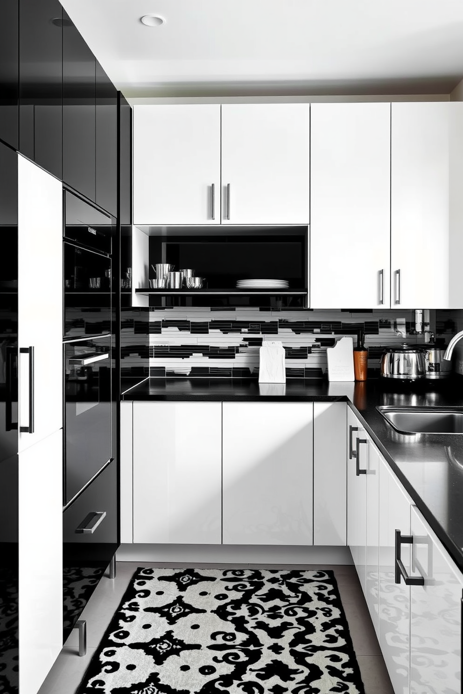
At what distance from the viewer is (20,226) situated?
1561mm

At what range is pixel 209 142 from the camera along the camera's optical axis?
2.95 m

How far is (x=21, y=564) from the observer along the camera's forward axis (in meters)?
1.59

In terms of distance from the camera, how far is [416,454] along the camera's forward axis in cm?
163

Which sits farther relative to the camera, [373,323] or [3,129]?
[373,323]

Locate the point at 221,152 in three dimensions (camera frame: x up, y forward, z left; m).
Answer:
(1.03, 2.95, 0.05)

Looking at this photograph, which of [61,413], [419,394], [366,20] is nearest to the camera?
[61,413]

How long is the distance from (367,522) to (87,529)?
3.63 feet

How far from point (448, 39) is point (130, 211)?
1.74 metres

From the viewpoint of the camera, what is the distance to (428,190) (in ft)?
9.66

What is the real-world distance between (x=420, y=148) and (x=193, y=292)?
1427 mm

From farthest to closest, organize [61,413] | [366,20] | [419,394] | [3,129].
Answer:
[419,394] → [366,20] → [61,413] → [3,129]

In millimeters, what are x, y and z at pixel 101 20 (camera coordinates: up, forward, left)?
(1448, 2459, 576)

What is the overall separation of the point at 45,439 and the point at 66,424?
0.72 feet

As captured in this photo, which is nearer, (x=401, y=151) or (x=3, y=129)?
(x=3, y=129)

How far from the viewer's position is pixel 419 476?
142 cm

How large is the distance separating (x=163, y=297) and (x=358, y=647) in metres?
2.01

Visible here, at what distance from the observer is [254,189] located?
2957mm

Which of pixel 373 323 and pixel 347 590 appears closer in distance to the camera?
pixel 347 590

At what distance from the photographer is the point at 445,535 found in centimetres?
107

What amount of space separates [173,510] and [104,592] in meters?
0.49

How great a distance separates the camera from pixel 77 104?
2107 mm

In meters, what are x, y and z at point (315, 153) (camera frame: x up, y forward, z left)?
(1.03, 2.95, -0.45)
